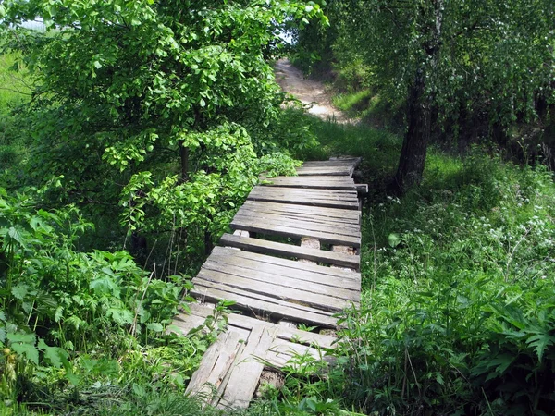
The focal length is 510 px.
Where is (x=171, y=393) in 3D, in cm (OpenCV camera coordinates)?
(-61, 106, 294)

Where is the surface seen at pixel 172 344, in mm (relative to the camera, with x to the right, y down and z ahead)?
(-719, 934, 3520)

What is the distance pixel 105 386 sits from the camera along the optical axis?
2932 mm

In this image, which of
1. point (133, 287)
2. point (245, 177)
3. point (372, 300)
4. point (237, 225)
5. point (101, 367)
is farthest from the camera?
point (245, 177)

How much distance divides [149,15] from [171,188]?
189cm

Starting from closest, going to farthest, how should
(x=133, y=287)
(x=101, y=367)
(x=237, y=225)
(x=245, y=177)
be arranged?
(x=101, y=367) → (x=133, y=287) → (x=237, y=225) → (x=245, y=177)

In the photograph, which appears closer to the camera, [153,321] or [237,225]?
[153,321]

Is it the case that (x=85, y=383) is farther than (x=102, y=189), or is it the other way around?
(x=102, y=189)

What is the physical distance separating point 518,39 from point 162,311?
5702mm

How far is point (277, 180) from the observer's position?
278 inches

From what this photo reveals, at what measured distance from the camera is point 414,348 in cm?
309

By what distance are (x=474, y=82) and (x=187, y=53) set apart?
4.04 meters

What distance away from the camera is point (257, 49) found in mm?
6496

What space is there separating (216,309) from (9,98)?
46.5 feet

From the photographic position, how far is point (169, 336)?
138 inches

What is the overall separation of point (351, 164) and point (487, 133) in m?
4.18

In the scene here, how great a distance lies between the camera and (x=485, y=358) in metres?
2.92

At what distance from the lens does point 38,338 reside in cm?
332

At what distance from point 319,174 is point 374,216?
1.38 meters

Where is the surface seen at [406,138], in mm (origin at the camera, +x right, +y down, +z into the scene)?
(2202, -1192, 8773)

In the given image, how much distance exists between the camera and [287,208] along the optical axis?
6062 mm

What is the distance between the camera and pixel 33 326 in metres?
3.45
